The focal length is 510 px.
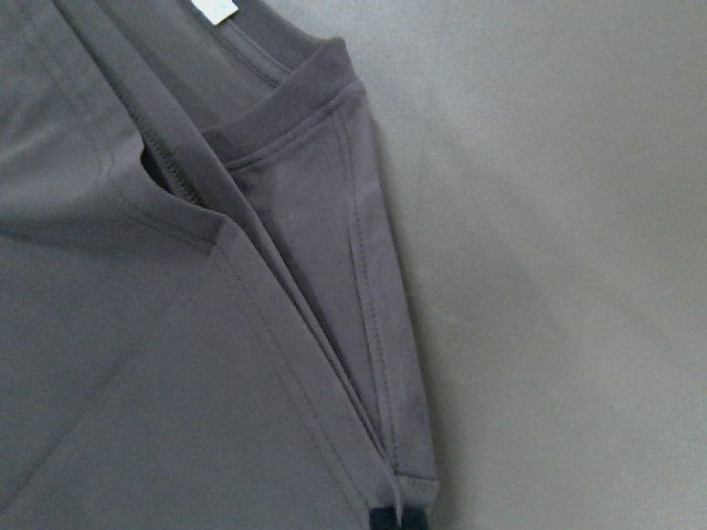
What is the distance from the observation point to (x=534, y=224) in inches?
7.57

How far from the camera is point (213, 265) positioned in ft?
0.69

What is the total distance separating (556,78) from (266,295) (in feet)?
0.45

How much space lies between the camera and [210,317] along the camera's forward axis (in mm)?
209

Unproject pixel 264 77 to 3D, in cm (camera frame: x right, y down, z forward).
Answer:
(-3.7, -7.6, 21.0)

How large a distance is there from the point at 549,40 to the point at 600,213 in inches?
2.67

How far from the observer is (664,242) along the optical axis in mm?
185

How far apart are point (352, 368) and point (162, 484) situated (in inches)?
3.79

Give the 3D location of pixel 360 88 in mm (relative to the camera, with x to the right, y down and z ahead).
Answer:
(2, -69, 203)

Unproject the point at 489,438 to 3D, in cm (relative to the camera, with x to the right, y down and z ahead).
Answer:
(5.2, 6.7, 19.5)

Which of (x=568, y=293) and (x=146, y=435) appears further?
(x=146, y=435)

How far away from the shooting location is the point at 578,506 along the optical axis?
19.0 cm

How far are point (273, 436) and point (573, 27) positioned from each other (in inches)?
7.50

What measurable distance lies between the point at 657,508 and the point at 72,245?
25.7 centimetres

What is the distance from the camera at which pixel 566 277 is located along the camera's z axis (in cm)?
19.0

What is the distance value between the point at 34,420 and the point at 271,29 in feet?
0.65

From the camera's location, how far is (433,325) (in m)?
0.20

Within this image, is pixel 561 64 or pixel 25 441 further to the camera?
pixel 25 441

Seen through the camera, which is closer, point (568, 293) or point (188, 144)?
point (568, 293)

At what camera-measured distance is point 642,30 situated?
18.6 cm

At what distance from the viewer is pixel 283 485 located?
18.9 cm
